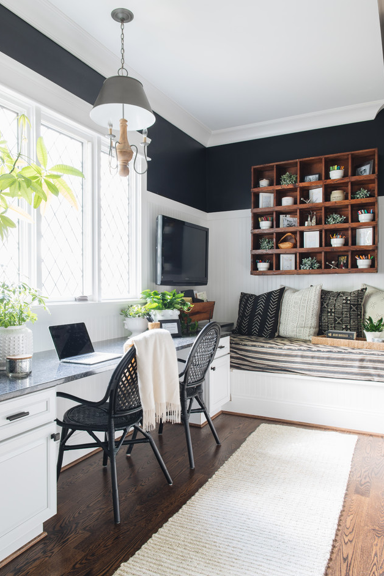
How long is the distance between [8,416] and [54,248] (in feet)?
4.56

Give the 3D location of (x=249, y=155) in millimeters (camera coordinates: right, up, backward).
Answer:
(649, 1487, -4706)

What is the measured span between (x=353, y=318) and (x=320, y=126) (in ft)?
6.57

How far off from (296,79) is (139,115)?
183 centimetres

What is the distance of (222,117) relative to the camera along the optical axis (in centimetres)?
432

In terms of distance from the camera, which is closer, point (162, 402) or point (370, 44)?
point (162, 402)

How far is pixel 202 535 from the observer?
6.28 ft

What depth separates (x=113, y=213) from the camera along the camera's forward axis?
336 centimetres

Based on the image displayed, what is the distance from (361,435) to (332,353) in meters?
0.65

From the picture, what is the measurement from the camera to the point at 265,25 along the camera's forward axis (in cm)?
278

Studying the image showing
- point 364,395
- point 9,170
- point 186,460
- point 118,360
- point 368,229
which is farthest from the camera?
point 368,229

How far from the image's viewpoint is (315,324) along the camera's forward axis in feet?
13.0

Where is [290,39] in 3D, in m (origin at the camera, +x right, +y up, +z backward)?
(0.69, 1.75, -2.95)

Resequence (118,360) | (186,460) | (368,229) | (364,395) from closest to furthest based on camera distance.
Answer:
(118,360), (186,460), (364,395), (368,229)

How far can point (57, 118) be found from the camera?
2.75 m

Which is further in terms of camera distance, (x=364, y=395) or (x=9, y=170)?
(x=364, y=395)

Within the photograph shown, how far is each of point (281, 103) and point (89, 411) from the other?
3298 millimetres

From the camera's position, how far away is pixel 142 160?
3648 mm

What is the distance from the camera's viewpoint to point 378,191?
160 inches

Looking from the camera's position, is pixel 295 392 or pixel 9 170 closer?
pixel 9 170

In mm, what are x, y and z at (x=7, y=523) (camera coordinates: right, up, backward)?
(-721, -919, -1622)

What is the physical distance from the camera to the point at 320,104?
4061 mm

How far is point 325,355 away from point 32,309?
229cm
